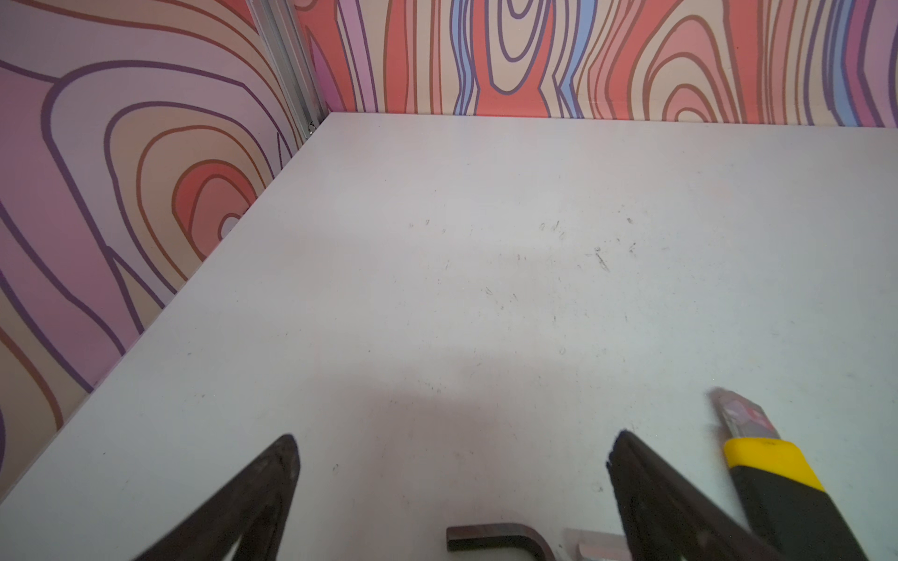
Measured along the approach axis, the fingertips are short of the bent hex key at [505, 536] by 1 cm.
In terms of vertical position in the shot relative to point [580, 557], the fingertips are further up.
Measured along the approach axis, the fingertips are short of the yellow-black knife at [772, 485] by 2 cm.
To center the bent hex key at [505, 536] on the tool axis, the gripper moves 2 cm right and 6 cm down.
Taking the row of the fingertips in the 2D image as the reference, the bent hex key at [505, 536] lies below it.
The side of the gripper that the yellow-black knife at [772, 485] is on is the right.
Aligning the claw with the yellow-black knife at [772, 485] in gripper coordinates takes 14 cm right and 5 cm down.
